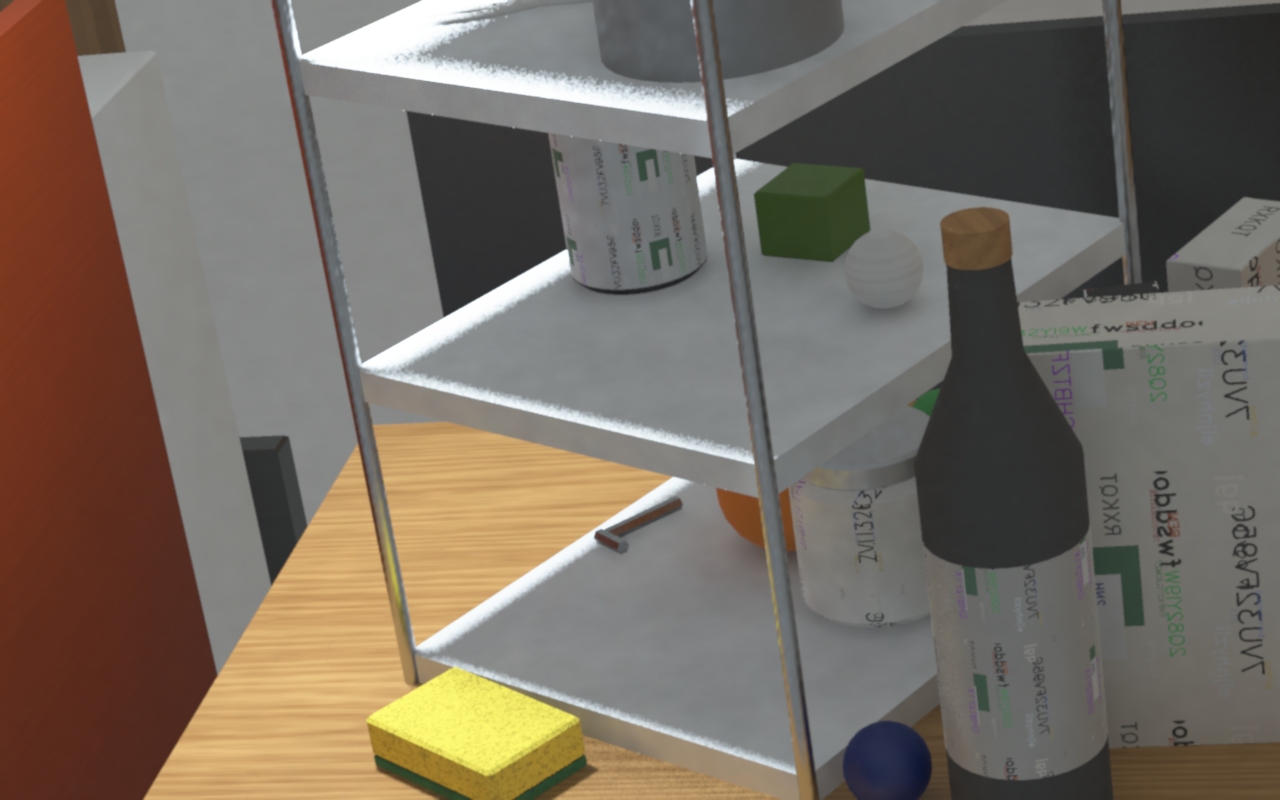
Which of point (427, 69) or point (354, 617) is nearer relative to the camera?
point (427, 69)

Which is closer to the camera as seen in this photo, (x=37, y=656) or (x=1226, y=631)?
(x=1226, y=631)

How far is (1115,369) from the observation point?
4.513 ft

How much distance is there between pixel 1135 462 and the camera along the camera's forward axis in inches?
54.88

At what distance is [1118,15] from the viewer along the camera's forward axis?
5.027 feet

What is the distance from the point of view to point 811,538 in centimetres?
155.6

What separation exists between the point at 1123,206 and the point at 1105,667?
0.267 metres

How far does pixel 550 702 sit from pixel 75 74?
567 millimetres

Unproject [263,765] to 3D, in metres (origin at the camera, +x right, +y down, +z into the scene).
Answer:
(-0.196, 0.190, 1.561)

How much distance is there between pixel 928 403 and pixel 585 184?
30.3 centimetres

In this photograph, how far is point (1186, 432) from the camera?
1383 mm

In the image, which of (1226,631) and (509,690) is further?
(509,690)

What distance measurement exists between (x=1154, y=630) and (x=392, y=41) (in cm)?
46.8

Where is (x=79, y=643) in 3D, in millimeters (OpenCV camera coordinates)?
(-342, 149, 1834)

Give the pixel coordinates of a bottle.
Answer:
(1008, 549)

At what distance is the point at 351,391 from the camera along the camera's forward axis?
5.069 ft

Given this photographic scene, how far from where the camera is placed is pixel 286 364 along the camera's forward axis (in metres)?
4.061

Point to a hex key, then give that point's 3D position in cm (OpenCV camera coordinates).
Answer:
(634, 524), at (-0.3, 7.1, 170.3)

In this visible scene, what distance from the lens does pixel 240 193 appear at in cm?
471.5
